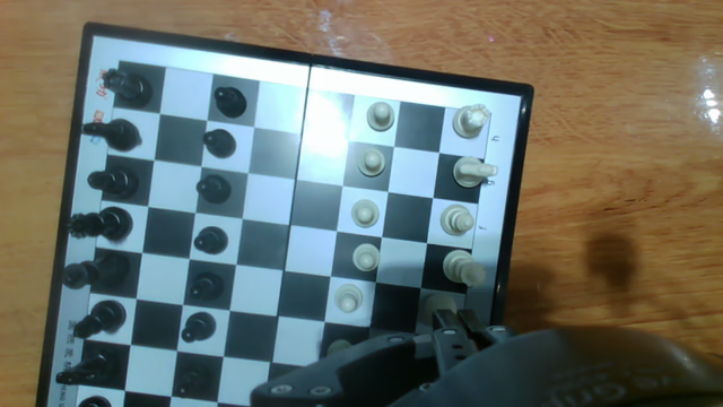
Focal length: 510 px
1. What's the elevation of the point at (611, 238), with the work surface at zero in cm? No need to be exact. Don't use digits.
Zero centimetres.
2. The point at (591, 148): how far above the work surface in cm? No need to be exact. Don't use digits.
Zero centimetres.
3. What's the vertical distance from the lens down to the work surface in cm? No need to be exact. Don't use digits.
Twenty-seven centimetres.
